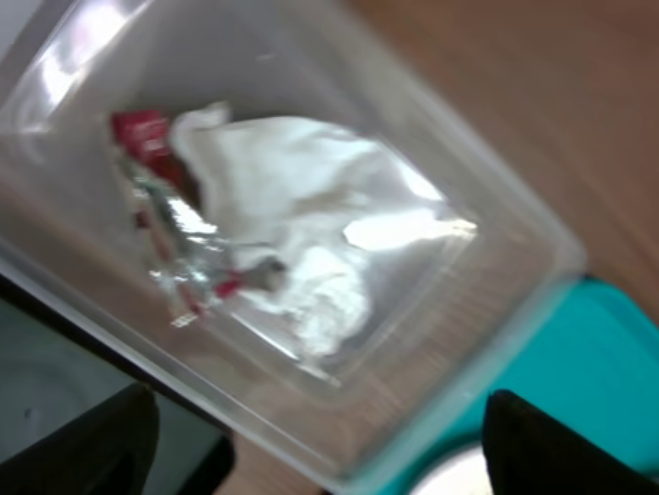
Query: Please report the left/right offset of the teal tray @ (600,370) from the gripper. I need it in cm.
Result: That's 22.4 cm to the right.
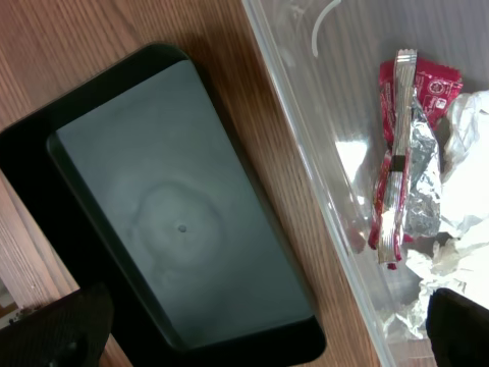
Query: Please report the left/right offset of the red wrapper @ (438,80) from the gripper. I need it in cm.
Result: That's 9.9 cm to the right.
